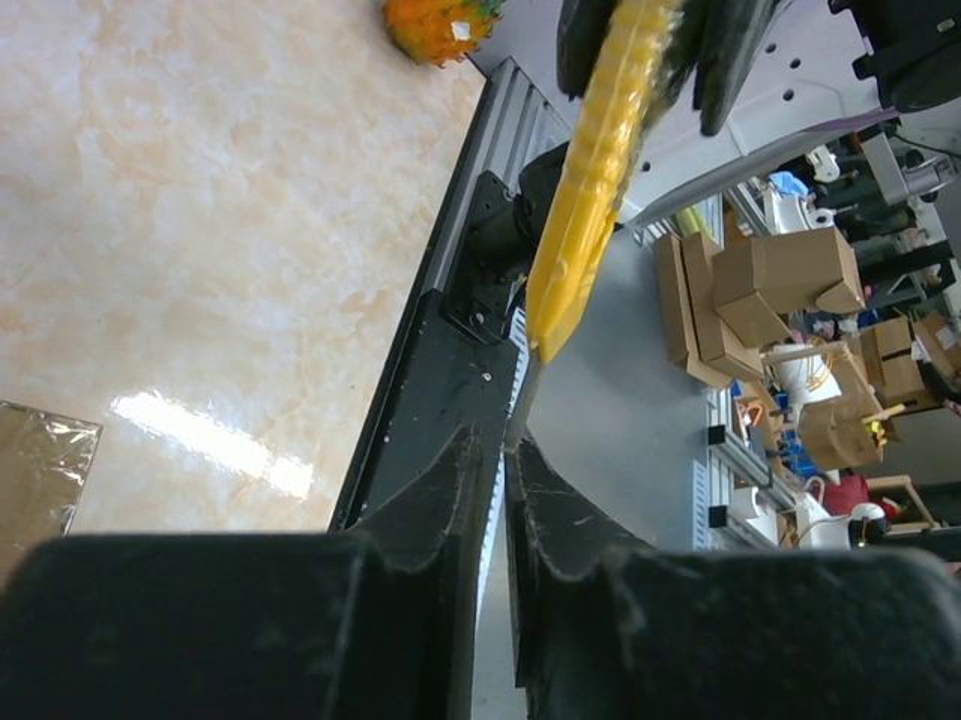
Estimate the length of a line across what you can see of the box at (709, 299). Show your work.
Real span ≈ 22.6 cm
Opposite edges: (686, 237), (738, 378)
Apparent span = sqrt((738 - 686)^2 + (378 - 237)^2) = 150 px
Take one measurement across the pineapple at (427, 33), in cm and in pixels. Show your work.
Real span ≈ 9.7 cm
Opposite edges: (389, 33), (490, 33)
Apparent span = 490 - 389 = 101 px
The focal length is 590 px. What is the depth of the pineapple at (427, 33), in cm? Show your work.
Depth = focal length * real span / apparent span = 590 * 9.7 / 101 = 56.7 cm
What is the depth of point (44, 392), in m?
0.294
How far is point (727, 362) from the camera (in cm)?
81.9
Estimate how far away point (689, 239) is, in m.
0.892
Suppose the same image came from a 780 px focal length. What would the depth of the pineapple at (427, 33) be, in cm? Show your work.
Depth = focal length * real span / apparent span = 780 * 9.7 / 101 = 74.9 cm
